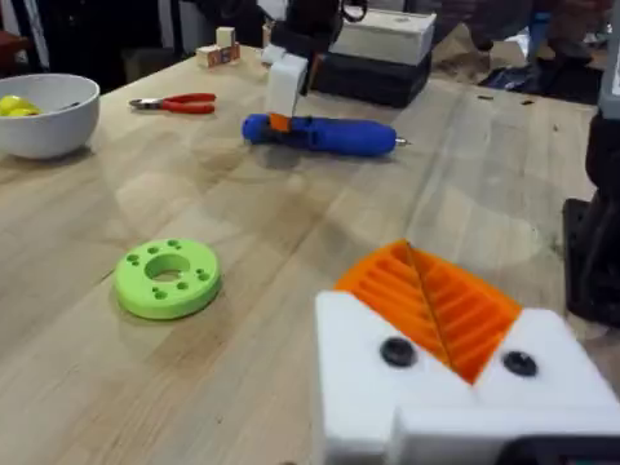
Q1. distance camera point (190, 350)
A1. I'd estimate 35.5 centimetres.

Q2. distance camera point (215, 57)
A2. I'd estimate 92.6 centimetres.

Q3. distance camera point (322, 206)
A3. I'd estimate 53.5 centimetres.

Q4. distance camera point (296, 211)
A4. I'd estimate 52.2 centimetres.

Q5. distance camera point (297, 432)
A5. I'd estimate 30.9 centimetres.

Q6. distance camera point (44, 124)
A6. I'd estimate 52.4 centimetres.

